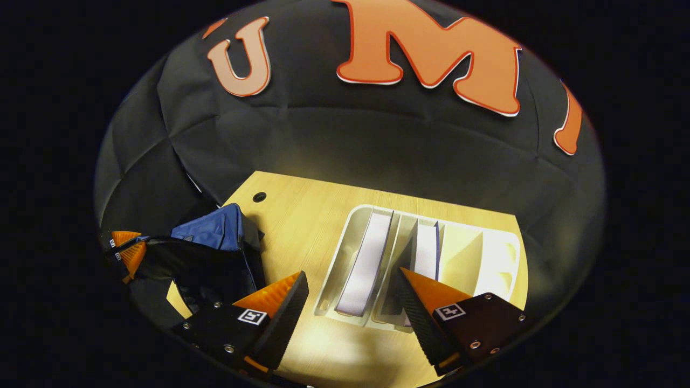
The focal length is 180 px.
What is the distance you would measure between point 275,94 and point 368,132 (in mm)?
253

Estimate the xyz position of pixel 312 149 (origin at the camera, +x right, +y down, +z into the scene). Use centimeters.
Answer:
(-9.6, -16.1, 47.1)

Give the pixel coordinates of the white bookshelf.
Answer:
(345, 253)

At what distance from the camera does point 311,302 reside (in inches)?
12.88

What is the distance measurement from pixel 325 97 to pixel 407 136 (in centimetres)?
20.0

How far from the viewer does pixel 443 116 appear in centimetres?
26.2

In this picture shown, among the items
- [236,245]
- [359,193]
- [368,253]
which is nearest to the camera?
[368,253]

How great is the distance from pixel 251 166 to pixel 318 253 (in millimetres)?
501

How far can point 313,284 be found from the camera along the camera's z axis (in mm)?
359

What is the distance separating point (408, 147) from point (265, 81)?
39.0 centimetres

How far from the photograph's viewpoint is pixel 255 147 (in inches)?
20.66

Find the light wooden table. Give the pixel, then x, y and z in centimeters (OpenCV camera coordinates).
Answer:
(302, 215), at (-12.9, 5.6, 50.6)

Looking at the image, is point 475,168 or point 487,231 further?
point 475,168

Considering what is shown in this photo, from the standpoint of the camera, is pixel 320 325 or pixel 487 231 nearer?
pixel 487 231

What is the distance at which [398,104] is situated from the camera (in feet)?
0.91

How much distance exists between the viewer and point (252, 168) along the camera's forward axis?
2.144 ft

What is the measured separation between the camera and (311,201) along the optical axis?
0.54 metres

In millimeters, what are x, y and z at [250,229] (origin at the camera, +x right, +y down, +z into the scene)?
(-244, 87, 390)

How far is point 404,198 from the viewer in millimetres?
535
